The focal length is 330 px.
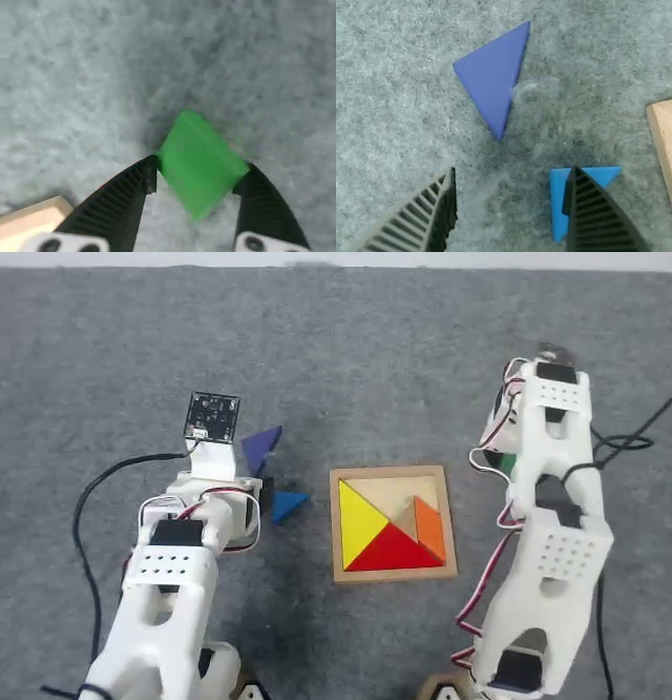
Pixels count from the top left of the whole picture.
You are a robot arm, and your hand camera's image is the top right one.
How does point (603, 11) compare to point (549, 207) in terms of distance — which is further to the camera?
point (603, 11)

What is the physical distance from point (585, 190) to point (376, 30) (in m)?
0.145

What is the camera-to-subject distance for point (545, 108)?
17.8 centimetres

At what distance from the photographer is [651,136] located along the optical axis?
0.176m

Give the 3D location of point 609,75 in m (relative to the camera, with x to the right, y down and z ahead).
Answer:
(0.056, -0.027, 0.183)

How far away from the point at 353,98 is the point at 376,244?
0.373 feet

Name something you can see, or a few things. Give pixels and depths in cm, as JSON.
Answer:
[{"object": "dark blue triangle", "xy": [495, 78], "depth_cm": 17.3}, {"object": "light blue triangle", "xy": [603, 174], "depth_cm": 16.1}]

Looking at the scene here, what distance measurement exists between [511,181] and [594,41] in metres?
0.089

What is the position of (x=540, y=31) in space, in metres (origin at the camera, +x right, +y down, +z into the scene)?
(0.020, -0.052, 0.189)

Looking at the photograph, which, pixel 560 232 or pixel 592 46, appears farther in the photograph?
pixel 592 46

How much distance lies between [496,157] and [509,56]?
0.053m

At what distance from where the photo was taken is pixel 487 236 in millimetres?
164

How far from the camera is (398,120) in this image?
0.177m

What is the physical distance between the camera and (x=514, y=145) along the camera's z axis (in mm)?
174

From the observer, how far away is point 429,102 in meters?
0.179

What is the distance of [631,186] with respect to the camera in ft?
0.558

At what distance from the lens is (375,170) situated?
171mm
